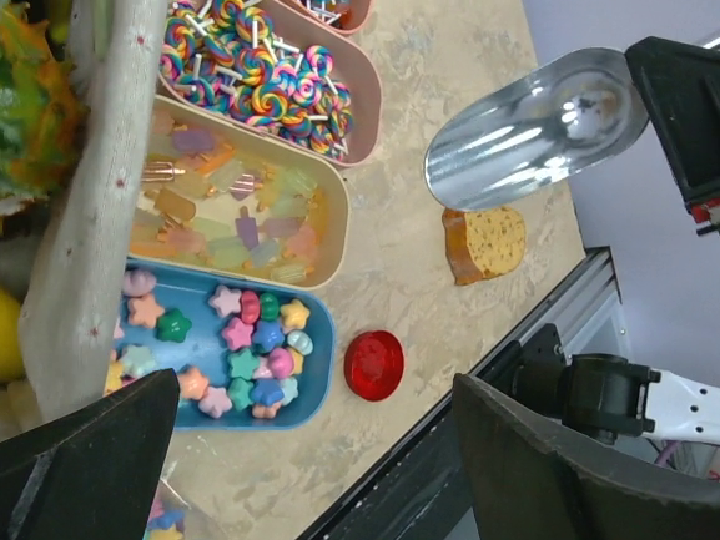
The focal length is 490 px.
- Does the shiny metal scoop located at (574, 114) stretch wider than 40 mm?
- yep
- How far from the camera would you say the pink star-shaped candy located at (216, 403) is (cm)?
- approx. 34.2 cm
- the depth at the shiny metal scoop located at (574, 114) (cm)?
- approx. 25.0 cm
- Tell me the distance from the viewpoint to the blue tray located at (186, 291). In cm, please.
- approx. 34.0 cm
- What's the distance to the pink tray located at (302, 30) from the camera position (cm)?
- approx. 36.4 cm
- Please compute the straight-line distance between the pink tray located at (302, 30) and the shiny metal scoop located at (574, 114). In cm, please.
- approx. 21.7 cm
